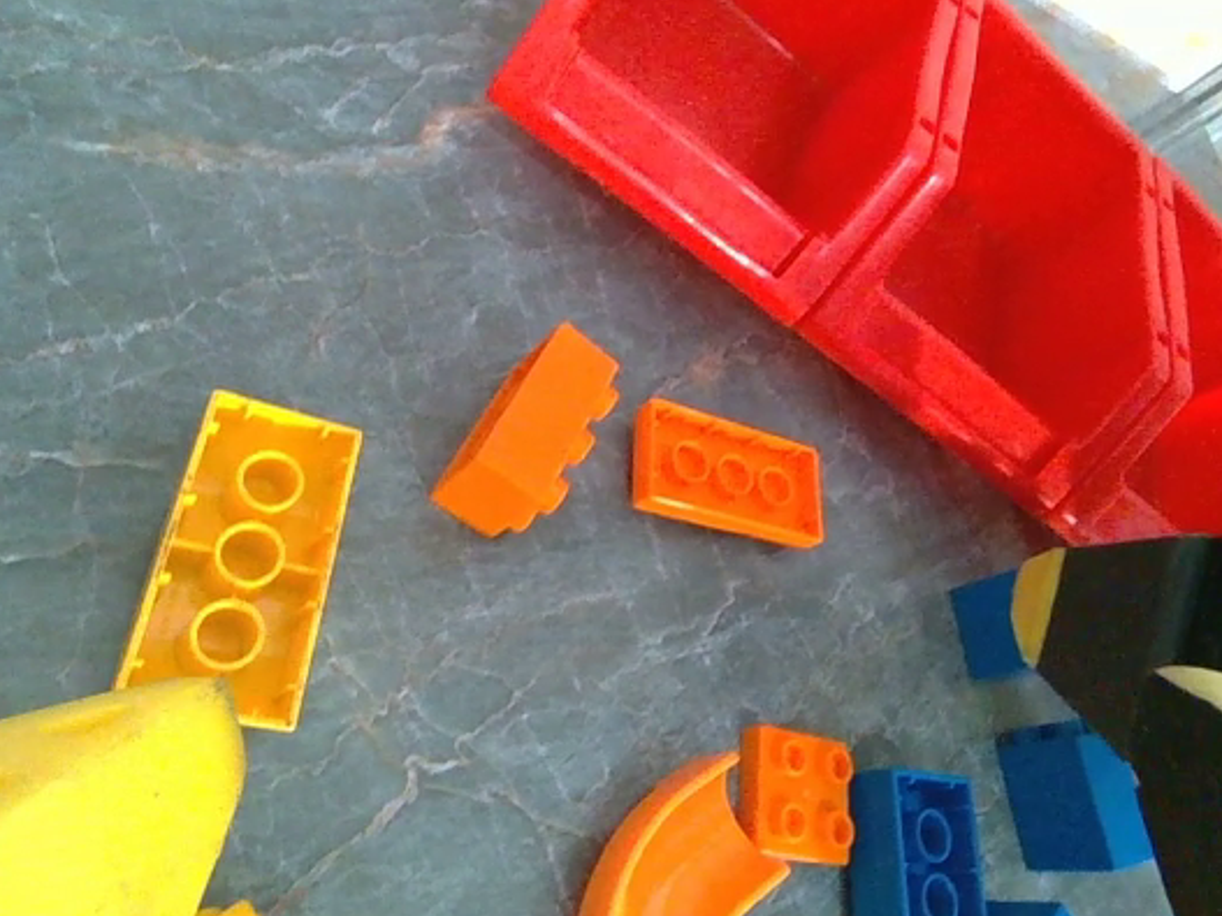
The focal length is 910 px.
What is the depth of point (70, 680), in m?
0.174
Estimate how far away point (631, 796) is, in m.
0.228
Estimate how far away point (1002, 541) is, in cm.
35.6
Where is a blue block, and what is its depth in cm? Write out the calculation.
Pixel: (914, 856)
Opposite edges: (852, 853), (979, 853)
Span in pixels = 979 - 852 = 127 px
Actual span ≈ 3.6 cm
Distance from the camera = focal length · actual span / span in pixels = 910 · 3.6 / 127 = 25.8 cm
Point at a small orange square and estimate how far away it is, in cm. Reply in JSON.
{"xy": [796, 773], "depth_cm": 24.2}
